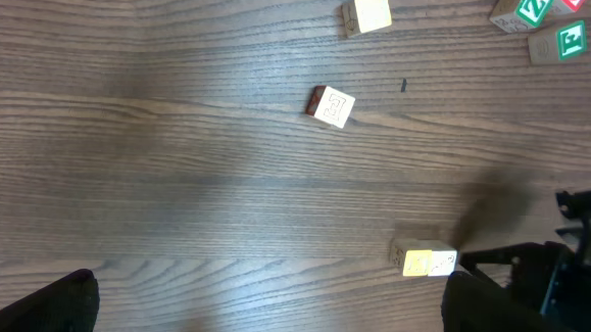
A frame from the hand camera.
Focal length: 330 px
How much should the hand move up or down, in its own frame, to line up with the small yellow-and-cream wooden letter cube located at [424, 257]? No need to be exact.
The gripper should go 17 centimetres down.
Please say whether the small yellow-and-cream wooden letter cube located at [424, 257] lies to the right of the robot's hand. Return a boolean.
true
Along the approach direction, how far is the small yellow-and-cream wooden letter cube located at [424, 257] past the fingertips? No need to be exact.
About 21 centimetres along the axis.
